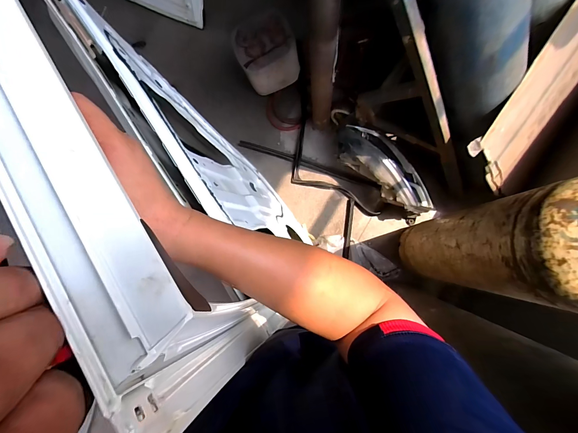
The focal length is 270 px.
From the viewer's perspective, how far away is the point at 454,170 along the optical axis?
3.581ft

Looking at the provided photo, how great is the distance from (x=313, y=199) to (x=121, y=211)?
129.9 centimetres

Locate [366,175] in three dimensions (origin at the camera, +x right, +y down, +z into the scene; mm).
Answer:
(356, -190, 1224)

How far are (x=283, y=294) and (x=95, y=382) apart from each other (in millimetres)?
181

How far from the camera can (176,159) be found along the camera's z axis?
584mm

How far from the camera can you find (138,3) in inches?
66.45

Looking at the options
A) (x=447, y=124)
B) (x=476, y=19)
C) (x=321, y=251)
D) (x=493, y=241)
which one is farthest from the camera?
(x=447, y=124)

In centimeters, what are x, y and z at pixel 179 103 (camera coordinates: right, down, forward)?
(-37.1, -38.0, 90.2)

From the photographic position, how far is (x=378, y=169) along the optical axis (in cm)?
117.0

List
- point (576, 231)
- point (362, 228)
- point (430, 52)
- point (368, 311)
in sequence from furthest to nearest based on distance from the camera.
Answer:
point (362, 228), point (430, 52), point (576, 231), point (368, 311)

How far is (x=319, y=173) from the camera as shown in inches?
55.26

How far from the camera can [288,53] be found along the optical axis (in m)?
1.20

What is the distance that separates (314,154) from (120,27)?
1495mm

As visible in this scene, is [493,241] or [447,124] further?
[447,124]

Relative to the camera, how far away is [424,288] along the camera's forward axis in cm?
114.1

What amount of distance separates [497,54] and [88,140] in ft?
3.09

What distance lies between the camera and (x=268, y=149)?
4.707 ft

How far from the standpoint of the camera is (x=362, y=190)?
1.36 m

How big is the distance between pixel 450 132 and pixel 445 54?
30.7cm

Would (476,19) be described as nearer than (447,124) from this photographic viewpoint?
Yes

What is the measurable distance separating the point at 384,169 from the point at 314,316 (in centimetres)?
101.9

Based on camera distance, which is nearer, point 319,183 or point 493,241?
point 493,241

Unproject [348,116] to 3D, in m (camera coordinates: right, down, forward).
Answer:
(0.280, -0.469, 1.255)
